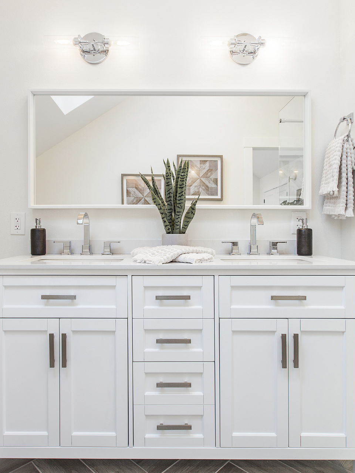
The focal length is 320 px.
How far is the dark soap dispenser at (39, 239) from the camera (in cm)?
175.1
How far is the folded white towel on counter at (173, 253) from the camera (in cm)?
139.7
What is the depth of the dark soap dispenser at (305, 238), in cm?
174.0
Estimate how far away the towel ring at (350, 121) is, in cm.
173.0
